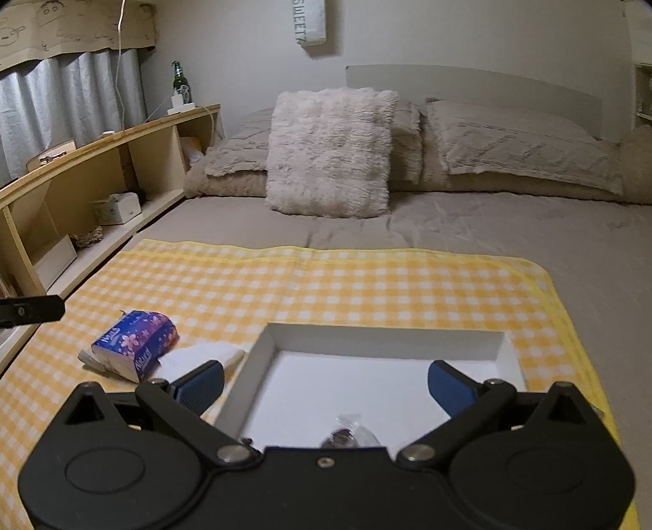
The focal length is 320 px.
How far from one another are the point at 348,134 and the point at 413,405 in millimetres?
655

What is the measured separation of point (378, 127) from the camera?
0.755m

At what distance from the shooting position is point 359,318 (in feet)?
1.559

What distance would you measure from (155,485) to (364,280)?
1.723 feet

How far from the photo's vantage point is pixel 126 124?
41.15 inches

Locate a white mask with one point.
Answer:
(203,357)

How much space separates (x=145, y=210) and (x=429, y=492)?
43.14 inches

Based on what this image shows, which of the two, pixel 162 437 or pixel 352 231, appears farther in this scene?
pixel 352 231

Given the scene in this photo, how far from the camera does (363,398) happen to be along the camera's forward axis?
0.344 metres

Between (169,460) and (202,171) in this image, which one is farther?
(202,171)

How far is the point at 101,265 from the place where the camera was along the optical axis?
2.271 ft

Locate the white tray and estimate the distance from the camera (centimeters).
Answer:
[254,367], 37.0 centimeters

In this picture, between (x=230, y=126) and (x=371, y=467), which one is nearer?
(x=371, y=467)

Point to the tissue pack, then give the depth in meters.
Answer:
(135, 344), 0.372 meters

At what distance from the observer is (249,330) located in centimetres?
47.9

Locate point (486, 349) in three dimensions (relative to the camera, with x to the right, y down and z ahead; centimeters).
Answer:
(20.5, 10.5, 35.6)

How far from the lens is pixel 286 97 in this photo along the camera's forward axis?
0.844 metres

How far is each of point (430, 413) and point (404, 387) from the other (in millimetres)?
47

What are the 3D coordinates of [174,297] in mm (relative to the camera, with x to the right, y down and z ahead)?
(-294, 58, 560)

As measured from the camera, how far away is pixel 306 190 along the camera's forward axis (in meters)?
0.806

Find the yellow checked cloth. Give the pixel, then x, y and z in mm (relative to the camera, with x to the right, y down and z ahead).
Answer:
[322,283], at (-6, 32, 565)
